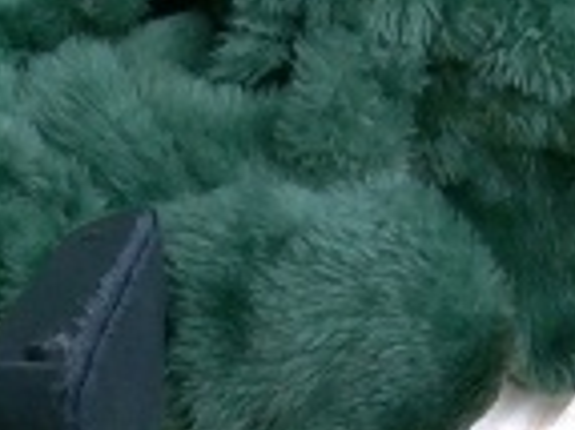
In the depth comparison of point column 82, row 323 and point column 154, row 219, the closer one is point column 82, row 323.
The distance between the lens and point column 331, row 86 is 14cm.
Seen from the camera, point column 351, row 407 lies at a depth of 11cm.
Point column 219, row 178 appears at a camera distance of 14cm.
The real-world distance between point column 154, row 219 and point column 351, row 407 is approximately 4cm.
